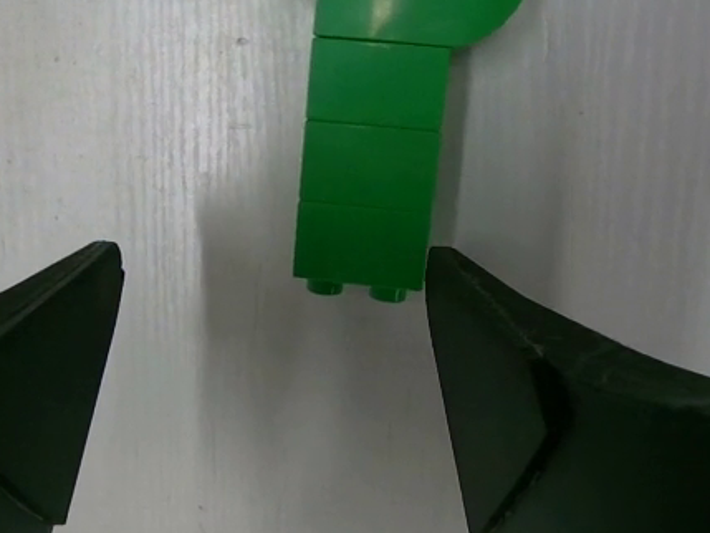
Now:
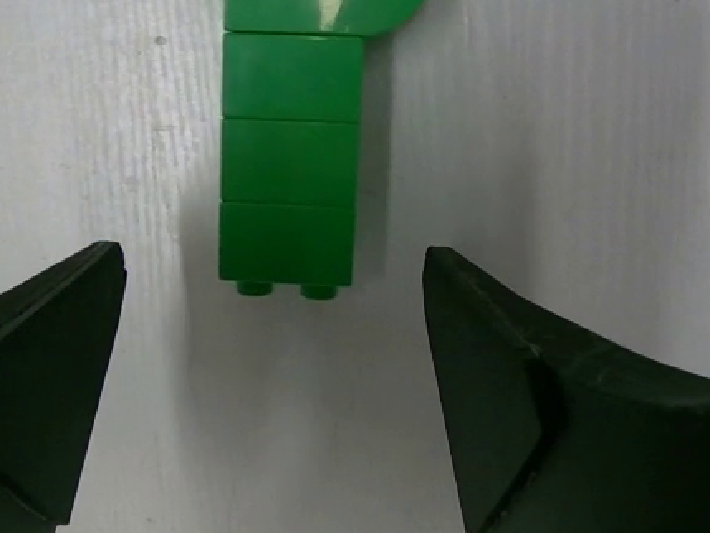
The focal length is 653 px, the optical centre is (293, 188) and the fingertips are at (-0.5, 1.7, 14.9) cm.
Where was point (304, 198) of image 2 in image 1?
[381, 202]
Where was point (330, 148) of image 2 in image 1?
[408, 154]
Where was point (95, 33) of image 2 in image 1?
[179, 32]
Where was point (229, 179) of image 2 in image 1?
[308, 179]
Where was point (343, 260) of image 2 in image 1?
[415, 264]
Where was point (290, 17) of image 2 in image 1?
[378, 25]
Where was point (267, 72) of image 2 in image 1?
[353, 77]
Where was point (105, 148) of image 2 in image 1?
[181, 143]
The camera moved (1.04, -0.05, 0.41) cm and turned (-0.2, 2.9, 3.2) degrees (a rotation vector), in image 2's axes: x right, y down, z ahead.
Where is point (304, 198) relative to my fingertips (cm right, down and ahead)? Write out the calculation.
Match in image 1: (381, 202)
Lens distortion: small
Corrected for the turn = (381, 202) rotated by (0.2, -2.9, -3.2) degrees = (348, 196)
Parallax in x = 348 - 304 = 44 px
Pixels from centre = 348 - 293 = 55 px
Depth = (focal length * move right - pixels from centre * move ahead) / parallax = (653 * 1.04 - 55 * 0.41) / 44 = (679.12 - 22.55) / 44 = 656.57 / 44 = 14.9 cm
Right of the camera = (x - centre x) * depth / focal length = (304 - 293) * 14.9 / 653 = 0.3 cm
Down from the camera = (y - centre y) * depth / focal length = (198 - 188) * 14.9 / 653 = 0.2 cm
Offset = (right, down, depth) - fingertips = (0.3, 0.2, 14.9) - (-0.5, 1.7, 14.9) = (0.8, -1.5, 0.0) cm
Is that point where the fingertips would close? maybe
